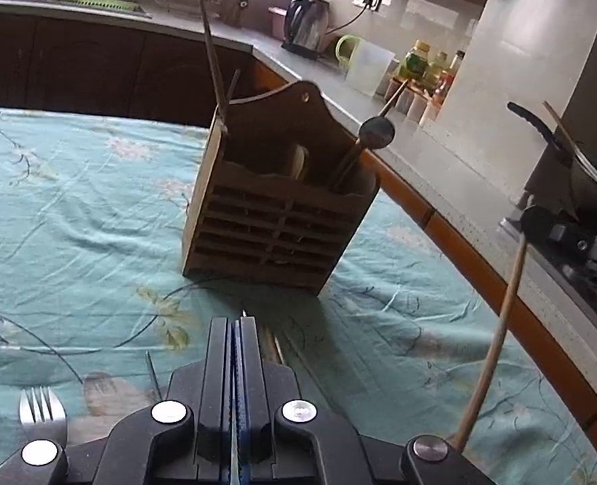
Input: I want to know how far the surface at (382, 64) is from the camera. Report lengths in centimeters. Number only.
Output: 127.5
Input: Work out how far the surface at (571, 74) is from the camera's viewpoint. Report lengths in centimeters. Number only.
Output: 77.8
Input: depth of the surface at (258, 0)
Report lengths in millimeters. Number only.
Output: 1678
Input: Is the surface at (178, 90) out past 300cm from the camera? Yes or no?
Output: no
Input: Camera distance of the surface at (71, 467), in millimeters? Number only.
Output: 62
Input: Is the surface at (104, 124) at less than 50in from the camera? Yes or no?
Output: yes
